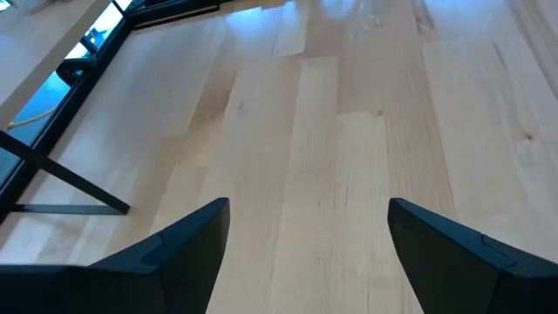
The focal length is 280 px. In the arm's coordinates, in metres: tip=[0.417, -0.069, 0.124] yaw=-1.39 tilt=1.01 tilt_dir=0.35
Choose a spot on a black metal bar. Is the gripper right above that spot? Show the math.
Black metal bar: at (10, 144)
Where the gripper would land: (341, 286)
Gap right in the picture ≈ -0.223 m
Gap up in the picture ≈ 0.086 m
Picture right, in the arm's axes = (cos(yaw), sin(yaw)) = (cos(-1.39), sin(-1.39)) = (0.180, -0.984)
Picture up, in the arm's axes = (-sin(yaw), cos(yaw)) = (0.984, 0.180)
Move = gap right * picture right + gap up * picture up = -0.223 * (0.180, -0.984) + 0.086 * (0.984, 0.180) = (0.044, 0.235) m
Target = tip + move = (0.417, -0.069) + (0.044, 0.235) = (0.461, 0.166) m
Distance to move = sqrt(0.044^2 + 0.235^2) = 0.239 m
Lined up (within 0.02 m)? 0.239 >= 0.02, so no
